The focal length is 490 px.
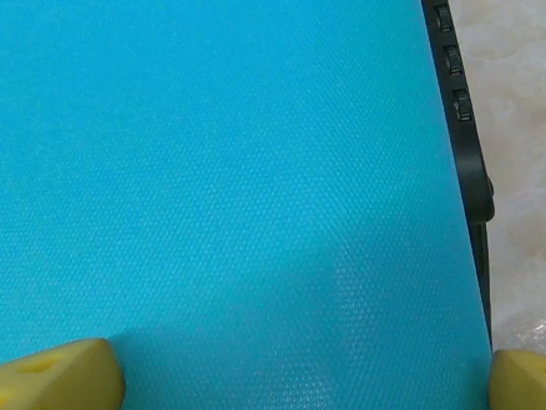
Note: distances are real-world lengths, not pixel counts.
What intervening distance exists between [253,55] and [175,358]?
71 mm

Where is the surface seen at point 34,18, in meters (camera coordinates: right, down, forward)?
(-0.065, -0.051, 0.134)

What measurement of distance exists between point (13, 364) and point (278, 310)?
0.159 feet

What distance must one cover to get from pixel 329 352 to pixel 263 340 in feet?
0.045

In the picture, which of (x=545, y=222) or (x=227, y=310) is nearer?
(x=227, y=310)

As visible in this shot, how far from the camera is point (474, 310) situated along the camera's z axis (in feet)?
0.328

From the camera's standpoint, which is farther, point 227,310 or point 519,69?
point 519,69

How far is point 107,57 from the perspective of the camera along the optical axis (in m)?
0.126

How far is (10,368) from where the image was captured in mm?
82

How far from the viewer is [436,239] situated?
10.2cm

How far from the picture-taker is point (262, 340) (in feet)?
0.333

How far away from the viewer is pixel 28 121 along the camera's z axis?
126mm

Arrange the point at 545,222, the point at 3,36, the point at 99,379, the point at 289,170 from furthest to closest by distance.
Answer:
the point at 545,222
the point at 3,36
the point at 289,170
the point at 99,379

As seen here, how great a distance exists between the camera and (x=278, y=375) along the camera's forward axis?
99mm

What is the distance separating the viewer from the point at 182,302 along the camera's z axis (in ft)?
0.349

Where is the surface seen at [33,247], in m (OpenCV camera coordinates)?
(-0.055, 0.010, 0.116)

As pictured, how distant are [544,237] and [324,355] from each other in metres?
0.229

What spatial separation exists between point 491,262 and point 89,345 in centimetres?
24.8

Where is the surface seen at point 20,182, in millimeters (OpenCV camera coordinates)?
(-61, -5, 121)

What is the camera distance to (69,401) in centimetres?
7.9

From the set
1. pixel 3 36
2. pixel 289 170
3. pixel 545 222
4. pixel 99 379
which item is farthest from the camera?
pixel 545 222

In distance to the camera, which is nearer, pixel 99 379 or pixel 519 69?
pixel 99 379

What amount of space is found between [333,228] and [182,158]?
39 mm
